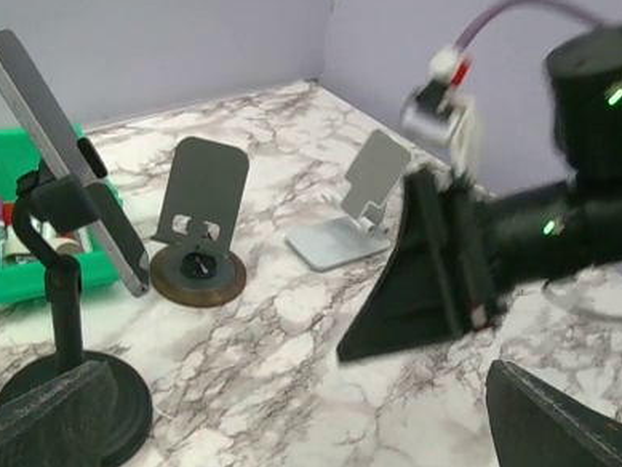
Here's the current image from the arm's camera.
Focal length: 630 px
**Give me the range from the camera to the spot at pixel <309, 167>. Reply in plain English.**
Roughly 828 millimeters.

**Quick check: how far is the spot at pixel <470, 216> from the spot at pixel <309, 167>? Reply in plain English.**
About 495 millimeters apart.

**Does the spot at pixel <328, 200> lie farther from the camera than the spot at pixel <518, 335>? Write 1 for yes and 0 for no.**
1

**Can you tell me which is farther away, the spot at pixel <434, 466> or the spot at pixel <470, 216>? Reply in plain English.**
The more distant is the spot at pixel <434, 466>.

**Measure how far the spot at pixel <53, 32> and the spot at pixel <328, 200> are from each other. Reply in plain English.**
357 millimeters

